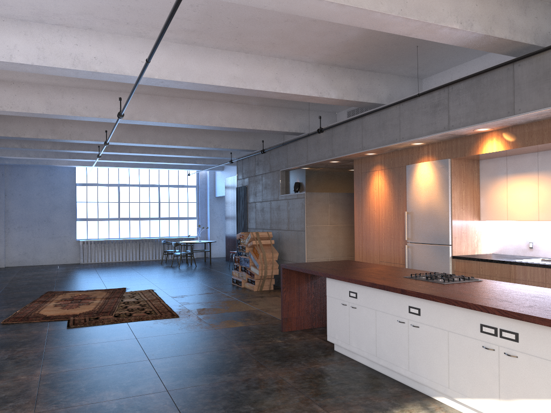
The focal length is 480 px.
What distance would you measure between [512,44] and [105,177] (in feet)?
53.5

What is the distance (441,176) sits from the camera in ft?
22.8

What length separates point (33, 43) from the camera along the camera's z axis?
564cm

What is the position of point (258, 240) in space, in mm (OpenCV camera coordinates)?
(-827, 516, 10588)

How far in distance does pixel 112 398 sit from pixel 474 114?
5.03 m

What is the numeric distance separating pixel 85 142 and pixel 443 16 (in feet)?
30.5

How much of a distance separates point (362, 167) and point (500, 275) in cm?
352

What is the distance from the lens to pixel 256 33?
606cm

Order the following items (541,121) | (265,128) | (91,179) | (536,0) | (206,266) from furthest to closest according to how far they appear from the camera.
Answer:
1. (91,179)
2. (206,266)
3. (265,128)
4. (541,121)
5. (536,0)

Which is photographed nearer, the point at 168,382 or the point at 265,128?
the point at 168,382

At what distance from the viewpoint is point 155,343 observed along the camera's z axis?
621cm

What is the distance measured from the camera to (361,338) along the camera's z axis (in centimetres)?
516

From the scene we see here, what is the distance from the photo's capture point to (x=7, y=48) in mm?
5521

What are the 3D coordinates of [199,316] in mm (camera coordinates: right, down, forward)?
(-1586, 1649, 7886)

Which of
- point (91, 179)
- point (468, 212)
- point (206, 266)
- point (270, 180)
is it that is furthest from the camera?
point (91, 179)

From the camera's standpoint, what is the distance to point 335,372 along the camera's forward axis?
4954 mm

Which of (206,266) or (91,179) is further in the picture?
(91,179)

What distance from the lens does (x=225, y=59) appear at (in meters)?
6.66

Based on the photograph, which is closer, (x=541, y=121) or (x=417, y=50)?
(x=541, y=121)

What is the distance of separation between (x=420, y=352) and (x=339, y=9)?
316 centimetres

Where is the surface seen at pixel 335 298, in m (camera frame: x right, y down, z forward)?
(0.47, 0.96, 5.65)

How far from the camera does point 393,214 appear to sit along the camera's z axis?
8043 mm

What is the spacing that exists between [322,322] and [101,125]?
24.7ft
